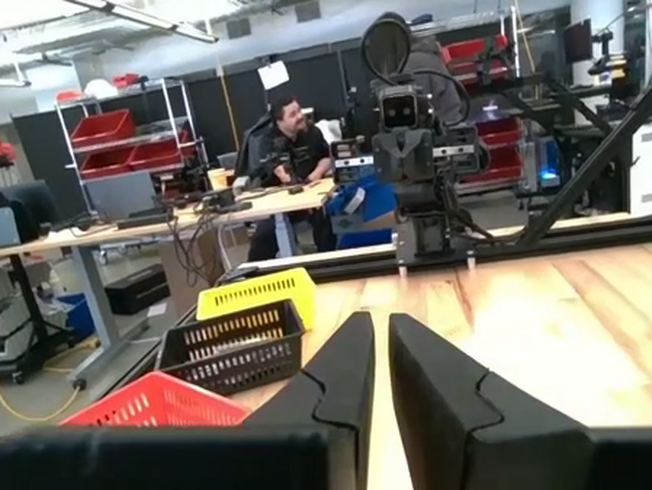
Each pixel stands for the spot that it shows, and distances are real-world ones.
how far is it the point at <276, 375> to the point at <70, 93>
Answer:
4.95 m
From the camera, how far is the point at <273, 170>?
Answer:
2.52 m
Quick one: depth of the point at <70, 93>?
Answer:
4.54 m
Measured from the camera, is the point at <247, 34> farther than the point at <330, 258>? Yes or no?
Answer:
yes
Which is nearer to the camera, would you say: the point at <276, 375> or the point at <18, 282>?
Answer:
the point at <276, 375>
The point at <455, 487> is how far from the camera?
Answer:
0.06 m
